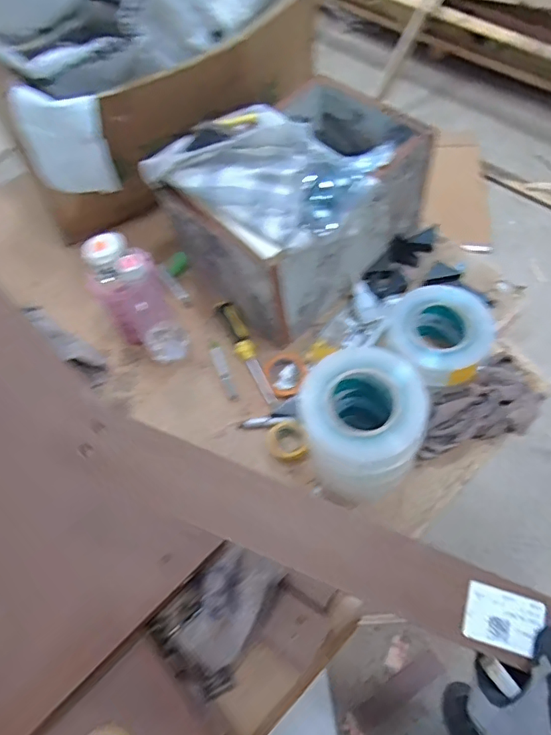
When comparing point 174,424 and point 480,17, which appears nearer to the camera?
point 174,424

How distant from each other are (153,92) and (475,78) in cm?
152.3

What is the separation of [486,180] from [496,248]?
257 mm

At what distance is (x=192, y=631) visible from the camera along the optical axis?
1.933 ft

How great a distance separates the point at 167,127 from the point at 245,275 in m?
0.28

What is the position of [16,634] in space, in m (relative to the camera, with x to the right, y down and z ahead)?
(-0.294, 0.303, 0.589)

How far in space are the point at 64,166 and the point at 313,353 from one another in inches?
18.89

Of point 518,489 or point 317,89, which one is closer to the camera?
point 317,89

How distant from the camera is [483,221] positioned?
1.62 m

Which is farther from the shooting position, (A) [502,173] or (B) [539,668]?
(A) [502,173]

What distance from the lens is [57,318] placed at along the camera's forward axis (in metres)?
0.92

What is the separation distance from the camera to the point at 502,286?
0.83m

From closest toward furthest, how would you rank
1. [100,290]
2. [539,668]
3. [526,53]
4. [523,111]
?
[539,668] < [100,290] < [526,53] < [523,111]

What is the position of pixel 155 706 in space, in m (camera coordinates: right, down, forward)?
(-0.124, 0.351, 0.537)

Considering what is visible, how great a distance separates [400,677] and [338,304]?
80.7 centimetres

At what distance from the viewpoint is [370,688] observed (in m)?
1.09

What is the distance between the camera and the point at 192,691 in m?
0.60

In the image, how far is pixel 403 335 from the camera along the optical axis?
0.71 m

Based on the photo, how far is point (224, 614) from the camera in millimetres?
592

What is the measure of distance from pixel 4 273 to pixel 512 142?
5.408 feet

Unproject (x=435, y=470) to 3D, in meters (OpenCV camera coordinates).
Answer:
(0.217, 0.140, 0.706)

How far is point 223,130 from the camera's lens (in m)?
0.73

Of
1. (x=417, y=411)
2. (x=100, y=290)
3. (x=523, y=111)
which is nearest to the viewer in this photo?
(x=417, y=411)
